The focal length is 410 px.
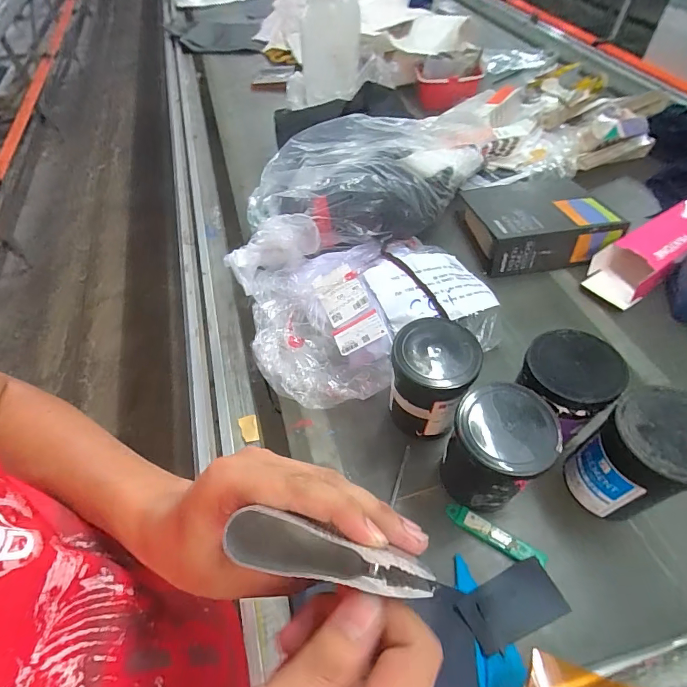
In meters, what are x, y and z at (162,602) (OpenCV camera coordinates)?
(-0.122, 0.175, 0.275)

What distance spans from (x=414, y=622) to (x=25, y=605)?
0.188 metres

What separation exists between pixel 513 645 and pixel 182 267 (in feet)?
2.539

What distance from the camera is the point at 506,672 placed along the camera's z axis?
0.433 m

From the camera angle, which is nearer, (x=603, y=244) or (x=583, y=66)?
(x=603, y=244)

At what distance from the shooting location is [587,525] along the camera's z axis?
0.525 metres

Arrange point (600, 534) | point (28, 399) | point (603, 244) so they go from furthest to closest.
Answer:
1. point (603, 244)
2. point (600, 534)
3. point (28, 399)

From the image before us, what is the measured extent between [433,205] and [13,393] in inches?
28.95

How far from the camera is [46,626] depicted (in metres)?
0.207

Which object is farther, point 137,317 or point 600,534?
point 137,317

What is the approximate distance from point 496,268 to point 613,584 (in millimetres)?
519

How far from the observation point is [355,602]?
173mm

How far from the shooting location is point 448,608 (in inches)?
18.52

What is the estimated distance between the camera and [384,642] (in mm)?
166

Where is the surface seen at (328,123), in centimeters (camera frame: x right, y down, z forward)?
(-3.2, -44.8, 82.9)

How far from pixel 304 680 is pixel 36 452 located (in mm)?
268

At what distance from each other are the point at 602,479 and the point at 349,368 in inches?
14.13

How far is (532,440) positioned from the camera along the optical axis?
435mm

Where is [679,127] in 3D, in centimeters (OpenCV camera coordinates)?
(76.7, -49.3, 92.7)

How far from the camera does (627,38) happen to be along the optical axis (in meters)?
2.079

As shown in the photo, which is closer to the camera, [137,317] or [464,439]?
[464,439]

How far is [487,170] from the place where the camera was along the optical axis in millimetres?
954

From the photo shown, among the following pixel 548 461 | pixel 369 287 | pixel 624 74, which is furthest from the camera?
pixel 624 74
